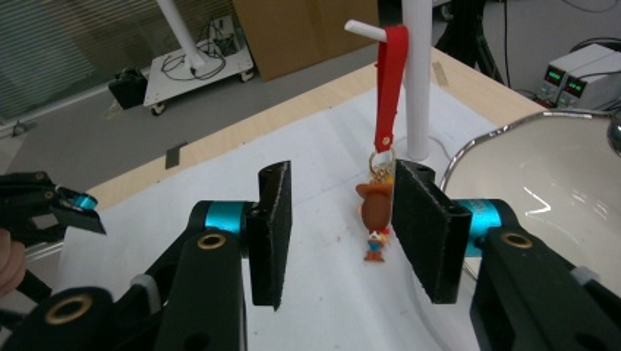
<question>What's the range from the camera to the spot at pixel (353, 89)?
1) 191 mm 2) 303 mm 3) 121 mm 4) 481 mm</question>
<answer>4</answer>
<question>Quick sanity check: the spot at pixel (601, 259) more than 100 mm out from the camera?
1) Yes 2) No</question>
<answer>1</answer>
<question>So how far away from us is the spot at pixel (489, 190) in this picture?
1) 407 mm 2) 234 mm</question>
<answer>2</answer>
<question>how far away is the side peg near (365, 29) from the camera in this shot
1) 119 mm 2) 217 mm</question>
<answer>2</answer>
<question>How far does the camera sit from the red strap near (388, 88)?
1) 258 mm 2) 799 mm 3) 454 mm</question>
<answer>1</answer>
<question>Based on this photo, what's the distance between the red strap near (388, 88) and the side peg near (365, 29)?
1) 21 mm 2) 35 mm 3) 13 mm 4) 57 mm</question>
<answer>4</answer>
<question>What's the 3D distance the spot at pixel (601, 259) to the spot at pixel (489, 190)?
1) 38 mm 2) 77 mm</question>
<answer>2</answer>
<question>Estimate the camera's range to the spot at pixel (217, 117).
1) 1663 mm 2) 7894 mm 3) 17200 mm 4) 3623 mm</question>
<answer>1</answer>
